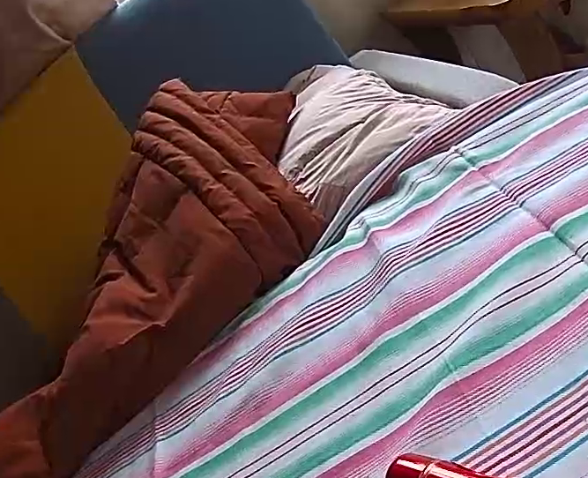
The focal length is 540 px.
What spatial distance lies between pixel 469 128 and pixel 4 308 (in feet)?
2.95

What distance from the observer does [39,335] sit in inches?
38.35

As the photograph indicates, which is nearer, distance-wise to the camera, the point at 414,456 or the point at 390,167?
the point at 414,456

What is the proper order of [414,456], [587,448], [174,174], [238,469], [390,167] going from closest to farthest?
[587,448]
[414,456]
[238,469]
[390,167]
[174,174]

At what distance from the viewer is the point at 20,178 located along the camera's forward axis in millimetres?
919

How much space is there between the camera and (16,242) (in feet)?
3.07

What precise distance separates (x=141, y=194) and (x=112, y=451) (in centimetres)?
25.9

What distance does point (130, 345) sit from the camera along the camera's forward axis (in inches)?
17.19

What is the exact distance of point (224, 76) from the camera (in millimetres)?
901

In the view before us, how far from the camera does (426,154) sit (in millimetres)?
484

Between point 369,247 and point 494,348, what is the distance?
16.2 centimetres

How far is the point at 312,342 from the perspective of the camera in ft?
1.21

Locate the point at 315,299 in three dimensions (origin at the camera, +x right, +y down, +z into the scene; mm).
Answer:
(16, 45, 399)

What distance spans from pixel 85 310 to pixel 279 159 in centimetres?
27.1

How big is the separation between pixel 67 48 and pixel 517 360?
0.97 metres

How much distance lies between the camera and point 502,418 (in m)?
0.23

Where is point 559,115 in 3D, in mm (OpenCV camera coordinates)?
(215, -113, 411)

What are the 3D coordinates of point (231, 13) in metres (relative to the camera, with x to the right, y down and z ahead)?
(-0.124, -0.396, 0.892)

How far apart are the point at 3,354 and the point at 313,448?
92.1 centimetres

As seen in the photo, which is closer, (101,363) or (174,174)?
(101,363)

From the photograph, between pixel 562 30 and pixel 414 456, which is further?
pixel 562 30

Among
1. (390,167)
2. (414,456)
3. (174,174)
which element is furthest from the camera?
(174,174)

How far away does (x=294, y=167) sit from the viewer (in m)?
0.59
